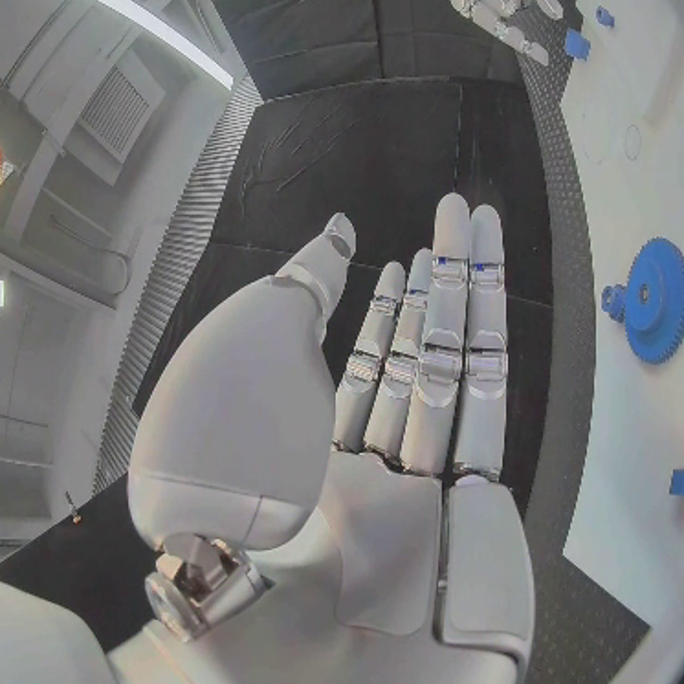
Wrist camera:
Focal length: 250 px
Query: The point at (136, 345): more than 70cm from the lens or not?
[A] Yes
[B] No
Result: [A]
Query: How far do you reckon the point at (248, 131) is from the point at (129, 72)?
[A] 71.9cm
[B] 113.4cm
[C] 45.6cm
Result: [B]
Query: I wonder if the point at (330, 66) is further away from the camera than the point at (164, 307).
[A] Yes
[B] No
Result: [B]
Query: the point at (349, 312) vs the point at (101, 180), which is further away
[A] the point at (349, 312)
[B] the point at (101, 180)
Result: [B]
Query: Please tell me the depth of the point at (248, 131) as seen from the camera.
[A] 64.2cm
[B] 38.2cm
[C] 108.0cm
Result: [C]
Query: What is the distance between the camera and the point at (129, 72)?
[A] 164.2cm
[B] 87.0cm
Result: [B]
